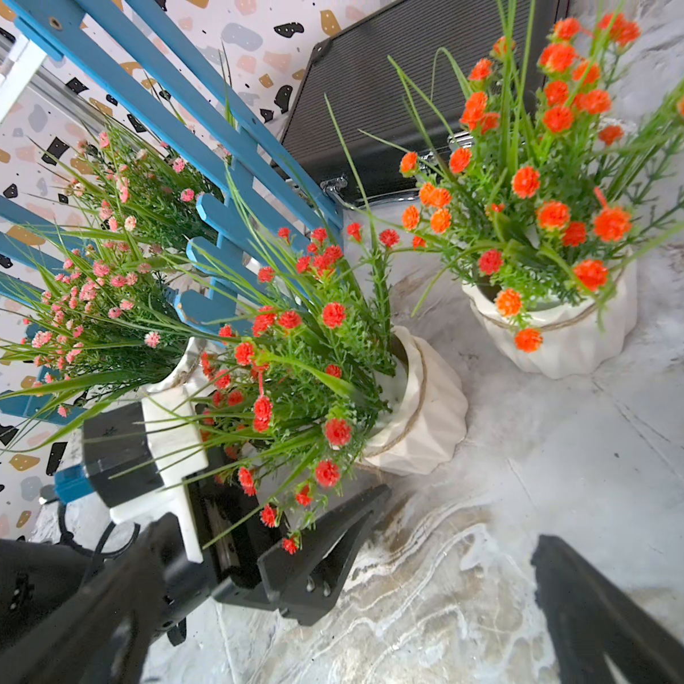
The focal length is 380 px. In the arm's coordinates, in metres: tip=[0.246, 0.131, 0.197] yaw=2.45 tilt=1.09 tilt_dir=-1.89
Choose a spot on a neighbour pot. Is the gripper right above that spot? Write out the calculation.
Neighbour pot: pixel (580, 345)
Going straight down, the gripper lands at: (529, 565)
Gap right in the image ≈ 0.059 m
Gap up in the image ≈ 0.100 m
Image right, in the arm's axes = (cos(yaw), sin(yaw)) = (cos(2.45), sin(2.45)) = (-0.770, 0.638)
Image up, in the arm's axes = (-sin(yaw), cos(yaw)) = (-0.638, -0.770)
Move = gap right * image right + gap up * image up = 0.059 * (-0.770, 0.638) + 0.100 * (-0.638, -0.770) = (-0.109, -0.039) m
New position = tip + move = (0.246, 0.131) + (-0.109, -0.039) = (0.137, 0.092) m
Distance to move = sqrt((-0.109)^2 + (-0.039)^2) = 0.116 m
Lined up (within 0.02 m)? 0.116 >= 0.02, so no
